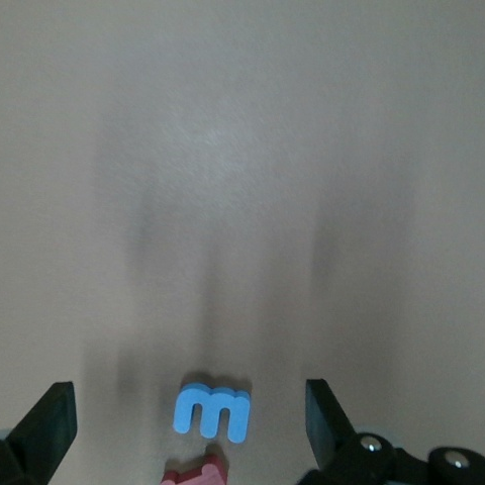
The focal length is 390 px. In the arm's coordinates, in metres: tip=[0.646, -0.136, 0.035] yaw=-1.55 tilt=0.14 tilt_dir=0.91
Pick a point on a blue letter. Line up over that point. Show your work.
Blue letter: at (213, 399)
Where the gripper would land: (203, 358)
Offset right in the image ≈ 0.006 m
Offset up in the image ≈ -0.019 m
Image right, in the arm's axes = (cos(yaw), sin(yaw)) = (cos(-1.55), sin(-1.55)) = (0.021, -1.000)
Image up, in the arm's axes = (-sin(yaw), cos(yaw)) = (1.000, 0.021)
Move = offset right × image right + offset up × image up = 0.006 × (0.021, -1.000) + (-0.019) × (1.000, 0.021) = (-0.019, -0.006) m
Target = tip + move = (0.646, -0.136) + (-0.019, -0.006) = (0.627, -0.142) m
Length of the move = √((-0.019)² + (-0.006)²) = 0.01992 m
Lined up to begin with (within 0.02 m)? 0.01992 < 0.02, so yes
